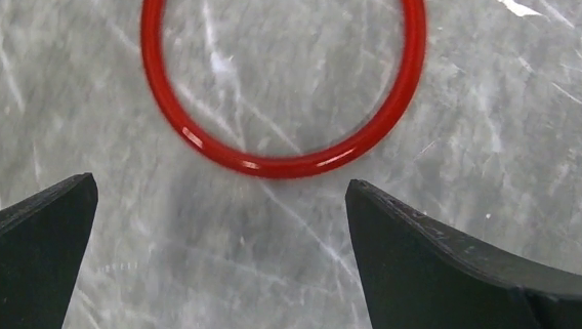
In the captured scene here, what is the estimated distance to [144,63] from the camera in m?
0.260

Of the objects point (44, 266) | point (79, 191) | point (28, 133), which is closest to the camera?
point (44, 266)

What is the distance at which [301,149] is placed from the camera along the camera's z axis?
0.887 ft

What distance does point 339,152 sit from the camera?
0.262 m

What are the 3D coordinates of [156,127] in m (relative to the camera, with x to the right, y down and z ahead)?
(-0.084, -0.023, 0.267)

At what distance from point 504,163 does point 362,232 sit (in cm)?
17.2

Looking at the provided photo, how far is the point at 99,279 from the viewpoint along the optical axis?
0.855 ft

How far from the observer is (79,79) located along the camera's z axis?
0.267 metres

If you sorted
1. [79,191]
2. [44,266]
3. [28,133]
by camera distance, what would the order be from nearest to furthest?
[44,266]
[79,191]
[28,133]

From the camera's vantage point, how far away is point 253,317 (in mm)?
264

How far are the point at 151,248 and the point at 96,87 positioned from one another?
0.351 feet

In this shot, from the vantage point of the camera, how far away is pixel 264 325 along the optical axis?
0.865 ft

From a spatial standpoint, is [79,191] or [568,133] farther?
[568,133]

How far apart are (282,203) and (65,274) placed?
15.7 cm

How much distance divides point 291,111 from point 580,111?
169 mm

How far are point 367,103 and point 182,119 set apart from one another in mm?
112

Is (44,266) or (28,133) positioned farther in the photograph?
(28,133)

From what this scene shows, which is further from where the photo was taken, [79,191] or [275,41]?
[275,41]

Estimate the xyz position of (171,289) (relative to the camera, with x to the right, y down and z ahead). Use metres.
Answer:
(-0.072, 0.075, 0.262)

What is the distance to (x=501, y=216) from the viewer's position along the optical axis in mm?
273

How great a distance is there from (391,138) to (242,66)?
0.101 m

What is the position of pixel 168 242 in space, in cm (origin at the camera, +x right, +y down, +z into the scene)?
(-7.4, 4.7, 26.4)

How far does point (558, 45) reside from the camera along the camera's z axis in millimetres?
280
